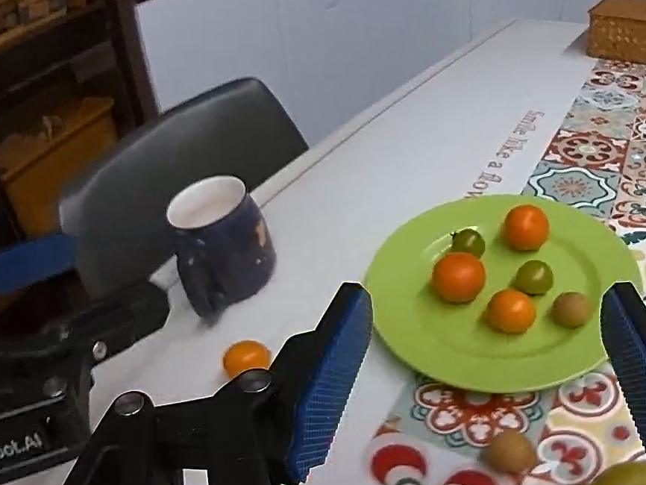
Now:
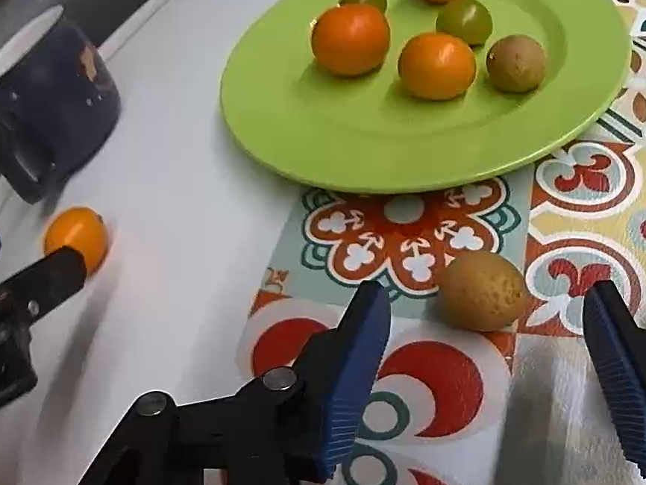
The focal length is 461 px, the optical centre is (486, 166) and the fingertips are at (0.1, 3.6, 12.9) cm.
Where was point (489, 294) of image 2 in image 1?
[515, 453]
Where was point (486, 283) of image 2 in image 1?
[515, 447]
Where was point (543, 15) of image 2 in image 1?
[590, 272]
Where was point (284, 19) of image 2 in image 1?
[412, 239]
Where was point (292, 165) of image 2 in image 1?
[411, 357]
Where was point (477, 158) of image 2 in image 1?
[524, 379]
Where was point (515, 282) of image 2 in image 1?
[531, 449]
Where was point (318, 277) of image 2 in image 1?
[419, 425]
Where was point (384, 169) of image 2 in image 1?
[470, 375]
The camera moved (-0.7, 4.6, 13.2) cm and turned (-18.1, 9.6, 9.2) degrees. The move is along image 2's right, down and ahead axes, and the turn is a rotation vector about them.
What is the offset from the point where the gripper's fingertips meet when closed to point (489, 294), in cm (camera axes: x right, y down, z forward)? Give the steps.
Match in image 1: (515, 453)
Lens distortion: too large to triangulate
Estimated depth: about 13.5 cm
Right of the camera = (x - centre x) * depth / focal length = (489 - 486) * 13.5 / 461 = 0.1 cm
Down from the camera = (y - centre y) * depth / focal length = (294 - 166) * 13.5 / 461 = 3.7 cm
Offset = (right, down, depth) - fingertips = (0.1, 3.7, 13.5) - (0.1, 3.6, 12.9) = (0.0, 0.1, 0.6) cm
Is that point where the fingertips would close? maybe
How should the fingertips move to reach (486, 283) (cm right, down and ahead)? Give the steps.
Match in image 1: (515, 447)
Lens distortion: too large to triangulate
Estimated depth: about 13.5 cm
Right of the camera = (x - centre x) * depth / focal length = (486 - 486) * 13.5 / 461 = 0.0 cm
Down from the camera = (y - centre y) * depth / focal length = (283 - 166) * 13.5 / 461 = 3.4 cm
Offset = (right, down, depth) - fingertips = (0.0, 3.4, 13.5) - (0.1, 3.6, 12.9) = (-0.1, -0.2, 0.6) cm
Is that point where the fingertips would close? maybe
